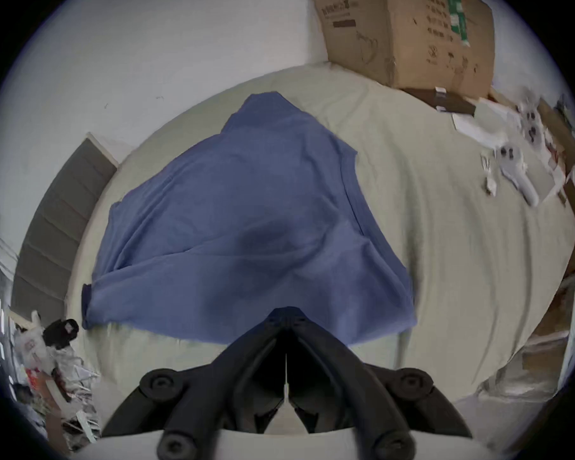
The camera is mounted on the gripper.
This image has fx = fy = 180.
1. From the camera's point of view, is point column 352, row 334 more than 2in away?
Yes
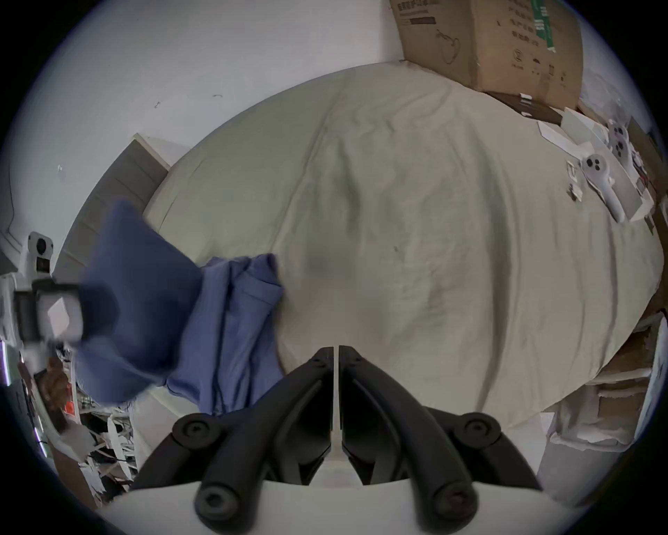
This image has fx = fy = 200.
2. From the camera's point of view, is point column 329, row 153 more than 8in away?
Yes
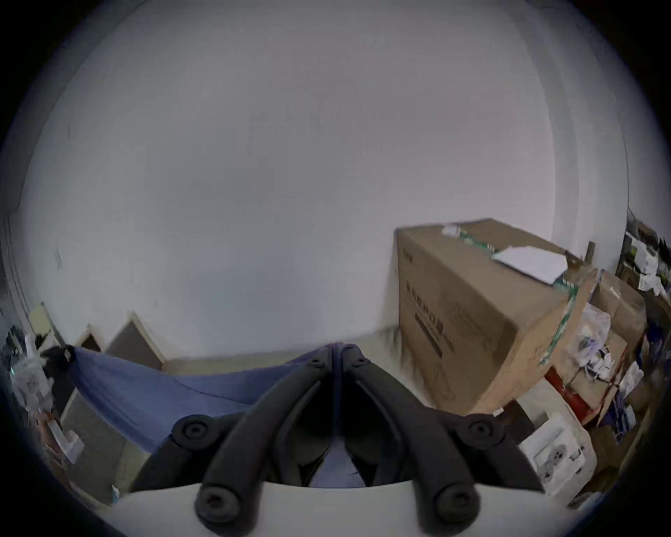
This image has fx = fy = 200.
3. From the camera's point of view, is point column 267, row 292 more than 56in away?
No
